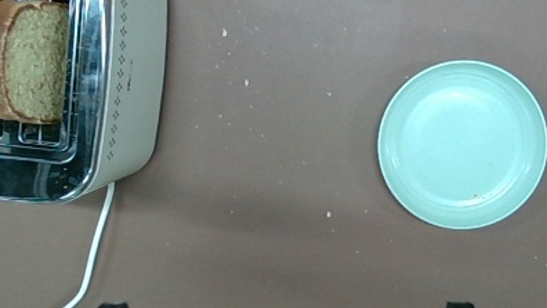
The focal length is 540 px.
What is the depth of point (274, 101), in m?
0.65
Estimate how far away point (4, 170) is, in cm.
47.5
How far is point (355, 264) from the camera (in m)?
0.66
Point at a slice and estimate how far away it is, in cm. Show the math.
Position in the image: (25, 42)
Edges: (22, 121), (27, 1)
Size in pixels = √((27 − 22)² + (121 − 1)²) = 120 px
Real size ≈ 10.1 cm
Distance from the camera = focal length × real size / size in pixels = 540 × 10.1 / 120 = 45.5 cm
